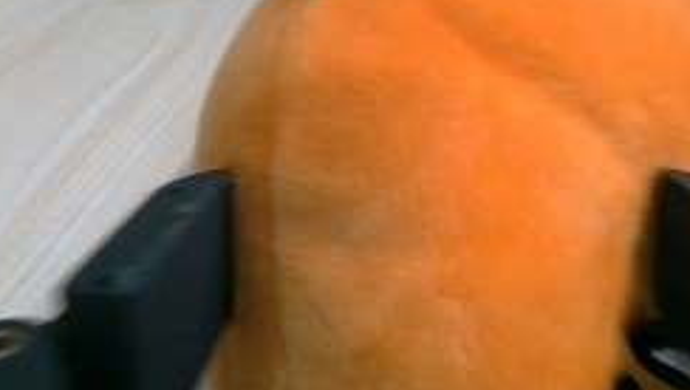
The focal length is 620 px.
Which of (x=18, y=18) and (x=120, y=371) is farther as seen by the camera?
(x=18, y=18)

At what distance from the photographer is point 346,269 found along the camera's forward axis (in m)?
0.088

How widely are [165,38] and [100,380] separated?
169 millimetres

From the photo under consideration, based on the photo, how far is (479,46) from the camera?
104mm

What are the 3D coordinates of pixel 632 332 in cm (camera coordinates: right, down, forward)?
(4.3, 2.1, 9.0)

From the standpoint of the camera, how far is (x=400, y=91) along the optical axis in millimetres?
101

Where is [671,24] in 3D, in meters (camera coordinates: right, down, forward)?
(0.053, -0.028, 0.095)

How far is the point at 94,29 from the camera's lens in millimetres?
209

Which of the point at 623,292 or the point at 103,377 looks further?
the point at 623,292

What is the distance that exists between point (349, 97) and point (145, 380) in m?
0.054

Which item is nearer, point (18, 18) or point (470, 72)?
point (470, 72)

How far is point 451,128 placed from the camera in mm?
101

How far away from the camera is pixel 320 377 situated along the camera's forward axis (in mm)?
86

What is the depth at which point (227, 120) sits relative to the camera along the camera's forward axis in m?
0.095

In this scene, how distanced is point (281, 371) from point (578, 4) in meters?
0.081

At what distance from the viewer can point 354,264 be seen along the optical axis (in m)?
0.092

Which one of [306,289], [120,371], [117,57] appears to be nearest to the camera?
[120,371]

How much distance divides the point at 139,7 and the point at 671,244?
7.60 inches

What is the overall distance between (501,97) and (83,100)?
0.138 metres

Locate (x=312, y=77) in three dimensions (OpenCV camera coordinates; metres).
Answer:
(-0.005, -0.019, 0.101)

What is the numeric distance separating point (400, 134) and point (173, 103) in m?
0.117

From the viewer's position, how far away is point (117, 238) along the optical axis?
0.073 m

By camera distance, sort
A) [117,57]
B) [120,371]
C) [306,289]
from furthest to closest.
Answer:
[117,57], [306,289], [120,371]
